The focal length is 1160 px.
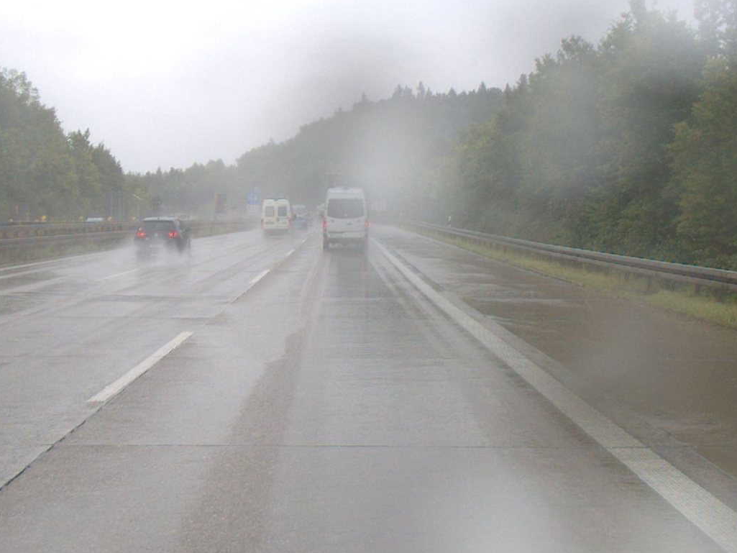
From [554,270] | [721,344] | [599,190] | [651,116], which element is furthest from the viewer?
[599,190]

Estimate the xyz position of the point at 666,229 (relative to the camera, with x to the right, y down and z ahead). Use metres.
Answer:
(9.43, -1.44, 36.88)

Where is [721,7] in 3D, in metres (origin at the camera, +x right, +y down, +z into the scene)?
(11.68, -8.47, 38.16)

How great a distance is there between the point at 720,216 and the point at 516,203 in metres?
39.2

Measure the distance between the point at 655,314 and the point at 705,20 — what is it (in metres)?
20.4

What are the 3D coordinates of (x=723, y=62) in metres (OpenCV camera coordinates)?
(10.36, -5.95, 33.74)

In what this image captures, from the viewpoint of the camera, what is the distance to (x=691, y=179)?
32411mm

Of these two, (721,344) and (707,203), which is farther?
(707,203)

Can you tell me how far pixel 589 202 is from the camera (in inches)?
1880

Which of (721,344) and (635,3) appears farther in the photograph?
(635,3)

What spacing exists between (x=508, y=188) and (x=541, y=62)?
26.2 feet

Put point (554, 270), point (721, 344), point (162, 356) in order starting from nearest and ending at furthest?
point (162, 356) < point (721, 344) < point (554, 270)

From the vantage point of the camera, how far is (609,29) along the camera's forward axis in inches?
1890

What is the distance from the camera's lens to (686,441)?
809 cm

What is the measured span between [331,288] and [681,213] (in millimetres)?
16459

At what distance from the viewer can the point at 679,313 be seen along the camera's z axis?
63.7 ft

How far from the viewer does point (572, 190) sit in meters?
51.9

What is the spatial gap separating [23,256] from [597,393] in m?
30.8

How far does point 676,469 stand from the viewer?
7.25 m

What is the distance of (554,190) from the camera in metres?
55.3

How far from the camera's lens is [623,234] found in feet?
141

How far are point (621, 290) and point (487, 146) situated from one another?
55.0 metres

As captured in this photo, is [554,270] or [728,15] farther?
[728,15]
